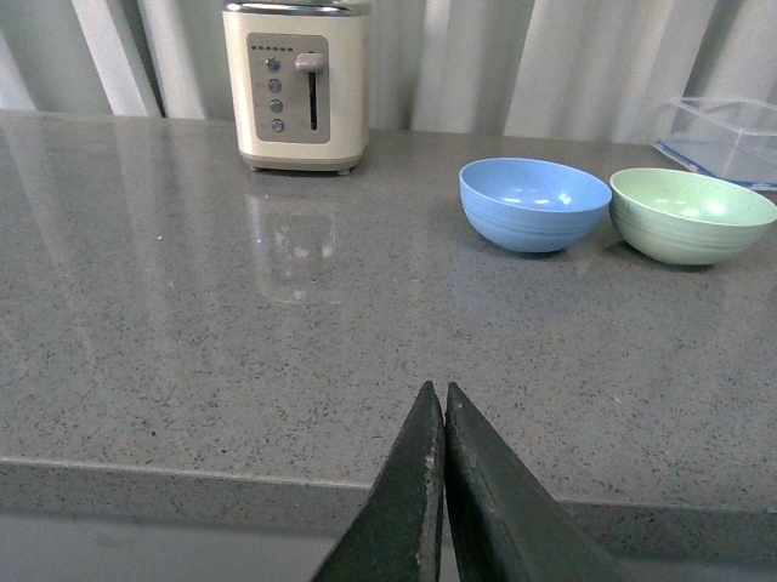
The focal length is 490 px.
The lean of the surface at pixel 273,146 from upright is 0 degrees.
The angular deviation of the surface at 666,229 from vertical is 14 degrees.
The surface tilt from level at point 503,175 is 64 degrees.
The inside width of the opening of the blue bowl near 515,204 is 0.127 m.
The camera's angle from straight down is 58 degrees.
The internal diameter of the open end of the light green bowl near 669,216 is 0.125 m.
